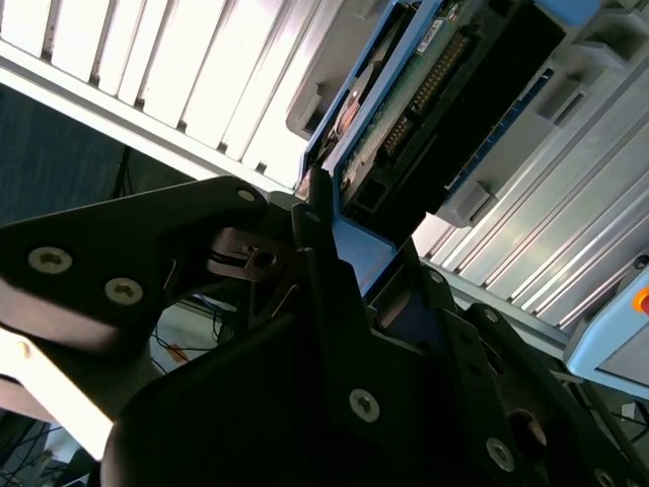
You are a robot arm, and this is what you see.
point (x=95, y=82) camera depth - 34 cm
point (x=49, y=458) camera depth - 179 cm
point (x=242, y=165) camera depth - 38 cm
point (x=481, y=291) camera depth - 45 cm
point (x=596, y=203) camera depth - 40 cm
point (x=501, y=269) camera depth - 44 cm
